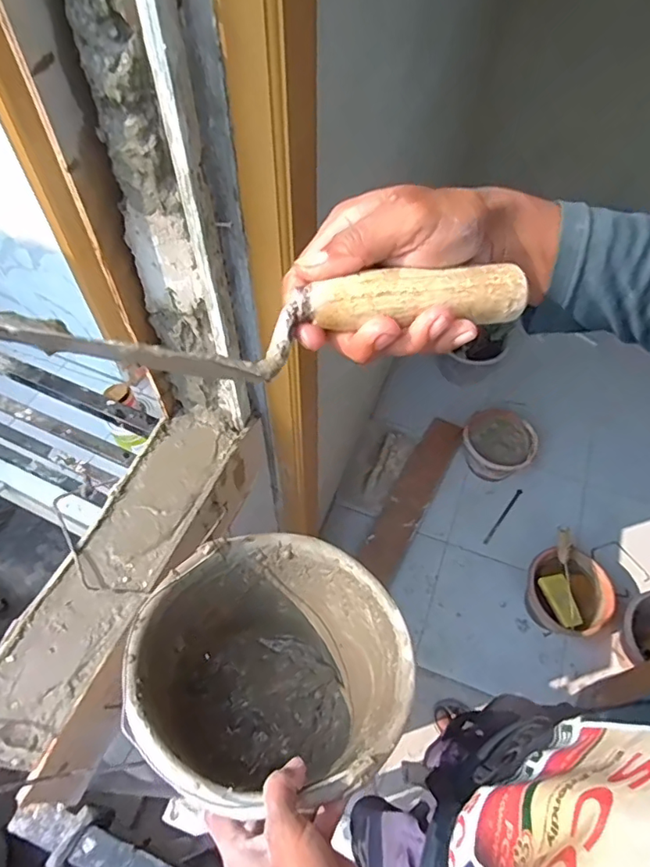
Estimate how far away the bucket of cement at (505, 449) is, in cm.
187.5
